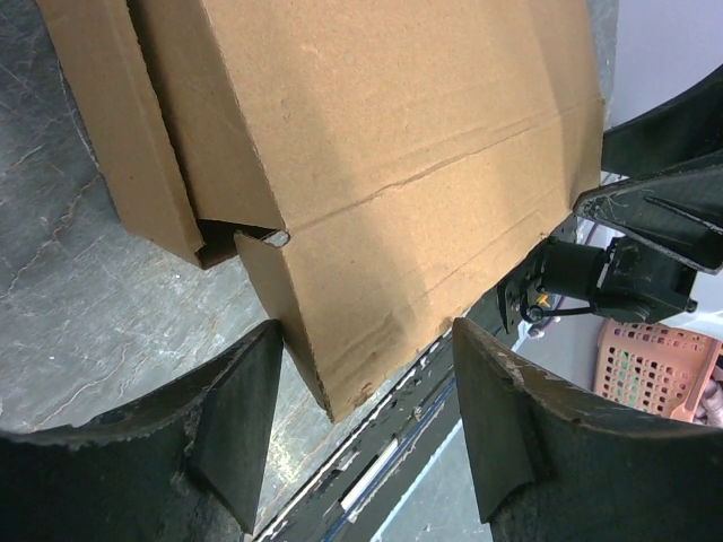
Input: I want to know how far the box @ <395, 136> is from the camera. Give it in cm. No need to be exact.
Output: 14 cm
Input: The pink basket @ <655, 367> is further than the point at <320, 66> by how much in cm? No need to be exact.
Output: 65 cm
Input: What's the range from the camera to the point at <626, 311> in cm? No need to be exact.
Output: 43 cm
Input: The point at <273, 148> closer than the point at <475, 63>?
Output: Yep
